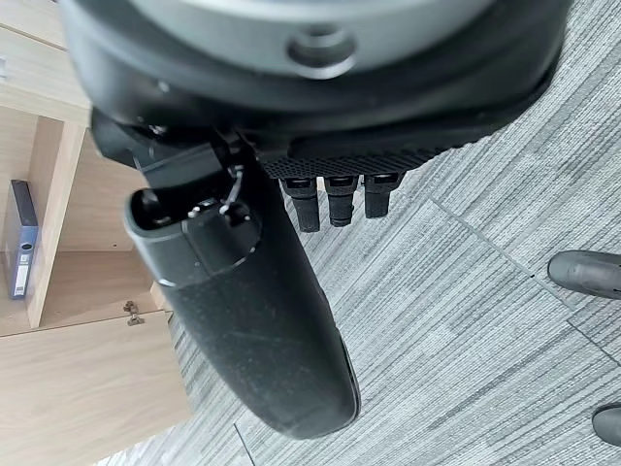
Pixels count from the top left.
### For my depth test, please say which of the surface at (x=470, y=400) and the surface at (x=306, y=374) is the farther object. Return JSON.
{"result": "surface at (x=470, y=400)"}

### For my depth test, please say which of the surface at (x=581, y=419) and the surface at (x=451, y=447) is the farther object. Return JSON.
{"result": "surface at (x=451, y=447)"}

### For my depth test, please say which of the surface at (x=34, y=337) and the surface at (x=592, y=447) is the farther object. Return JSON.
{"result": "surface at (x=34, y=337)"}

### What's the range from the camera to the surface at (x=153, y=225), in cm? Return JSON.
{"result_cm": 5.8}

